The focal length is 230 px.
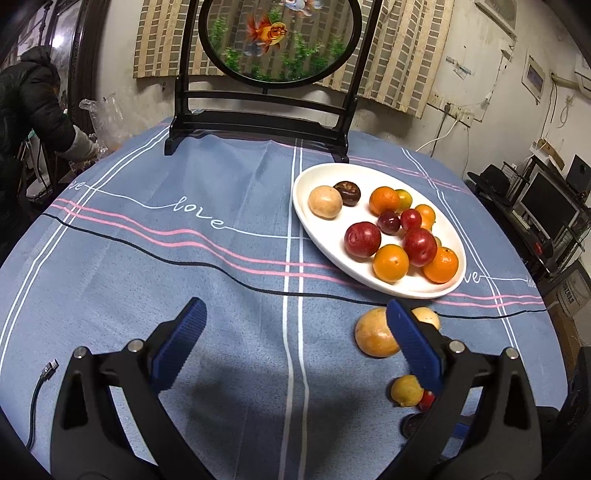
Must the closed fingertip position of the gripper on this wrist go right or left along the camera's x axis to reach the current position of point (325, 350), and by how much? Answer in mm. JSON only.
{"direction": "right", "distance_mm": 25}

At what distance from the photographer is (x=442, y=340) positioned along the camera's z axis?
0.069 m

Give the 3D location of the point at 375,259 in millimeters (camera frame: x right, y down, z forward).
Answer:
(80, 24, 216)

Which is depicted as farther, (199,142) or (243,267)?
(199,142)

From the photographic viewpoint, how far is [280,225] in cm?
26.3

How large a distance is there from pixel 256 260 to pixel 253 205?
0.086 meters

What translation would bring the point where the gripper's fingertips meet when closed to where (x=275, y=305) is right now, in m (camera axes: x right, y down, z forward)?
(-0.017, 0.027, 0.060)

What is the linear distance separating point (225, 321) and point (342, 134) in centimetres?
40.5

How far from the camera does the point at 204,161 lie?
34.3 centimetres

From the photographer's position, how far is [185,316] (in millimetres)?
87

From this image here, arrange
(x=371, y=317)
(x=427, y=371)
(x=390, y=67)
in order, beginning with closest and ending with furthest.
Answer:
1. (x=427, y=371)
2. (x=371, y=317)
3. (x=390, y=67)

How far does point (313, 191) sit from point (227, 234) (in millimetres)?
116

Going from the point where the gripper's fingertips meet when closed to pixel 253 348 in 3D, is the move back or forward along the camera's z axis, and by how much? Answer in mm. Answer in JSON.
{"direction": "forward", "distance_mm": 22}

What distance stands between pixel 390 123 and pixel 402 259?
1041 millimetres

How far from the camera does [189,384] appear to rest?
0.122m

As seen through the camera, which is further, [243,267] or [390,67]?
[390,67]

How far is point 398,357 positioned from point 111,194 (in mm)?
391

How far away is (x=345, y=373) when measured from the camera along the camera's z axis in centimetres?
15.3

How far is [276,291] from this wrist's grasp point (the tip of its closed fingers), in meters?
0.073

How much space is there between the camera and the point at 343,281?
21.7 centimetres

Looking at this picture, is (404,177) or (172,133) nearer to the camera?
(172,133)

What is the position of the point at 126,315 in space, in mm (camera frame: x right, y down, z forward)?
(-142, 68, 143)

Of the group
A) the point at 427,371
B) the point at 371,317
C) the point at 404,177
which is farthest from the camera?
the point at 404,177

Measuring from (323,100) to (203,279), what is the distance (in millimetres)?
1032

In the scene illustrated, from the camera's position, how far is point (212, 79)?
2.828 feet

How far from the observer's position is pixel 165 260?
19.1 centimetres

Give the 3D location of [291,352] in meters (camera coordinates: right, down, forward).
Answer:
(-0.003, 0.091, 0.158)
